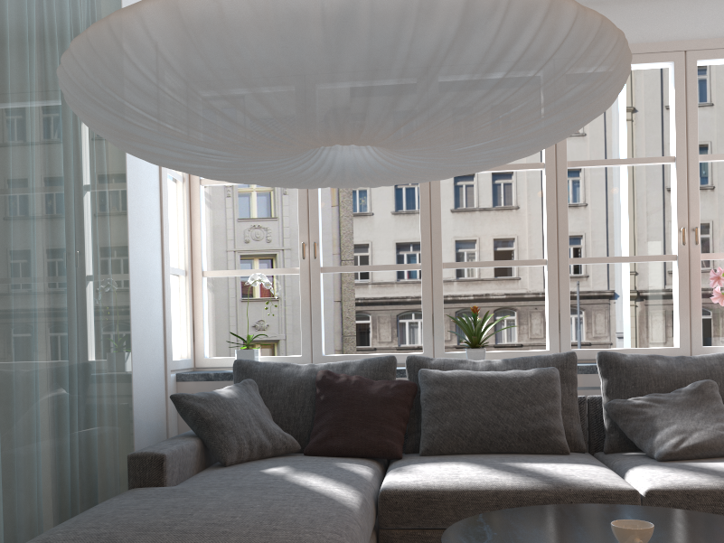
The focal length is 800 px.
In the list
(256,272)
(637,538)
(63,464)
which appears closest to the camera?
(637,538)

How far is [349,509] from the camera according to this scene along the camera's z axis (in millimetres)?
2517

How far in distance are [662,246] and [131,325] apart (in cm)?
5228

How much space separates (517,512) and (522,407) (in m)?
1.41

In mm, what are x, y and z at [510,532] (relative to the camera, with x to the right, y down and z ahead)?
(374, 656, 1967)

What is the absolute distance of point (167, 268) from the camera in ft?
13.7

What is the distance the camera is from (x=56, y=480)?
9.32ft

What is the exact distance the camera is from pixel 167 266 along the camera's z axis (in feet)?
13.7

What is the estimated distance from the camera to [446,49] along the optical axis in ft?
5.28

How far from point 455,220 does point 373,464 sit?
57.1 m

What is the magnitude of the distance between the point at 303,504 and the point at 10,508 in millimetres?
958

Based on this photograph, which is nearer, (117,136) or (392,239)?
(117,136)

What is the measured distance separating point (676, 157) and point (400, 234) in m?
56.8

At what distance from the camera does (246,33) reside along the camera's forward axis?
1566 millimetres

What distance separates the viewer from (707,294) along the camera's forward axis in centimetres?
5027

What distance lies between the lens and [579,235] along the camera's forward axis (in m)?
56.4

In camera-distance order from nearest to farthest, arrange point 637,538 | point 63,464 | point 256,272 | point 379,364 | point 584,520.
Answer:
point 637,538 → point 584,520 → point 63,464 → point 379,364 → point 256,272

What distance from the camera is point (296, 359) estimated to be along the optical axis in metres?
4.52

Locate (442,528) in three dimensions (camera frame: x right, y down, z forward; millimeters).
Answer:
(300, 951, 2899)

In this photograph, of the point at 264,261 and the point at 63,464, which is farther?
the point at 264,261

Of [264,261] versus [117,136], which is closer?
[117,136]

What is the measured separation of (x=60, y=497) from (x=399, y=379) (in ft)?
6.10

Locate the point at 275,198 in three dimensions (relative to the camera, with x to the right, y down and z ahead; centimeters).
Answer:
(-677, -565, 6298)
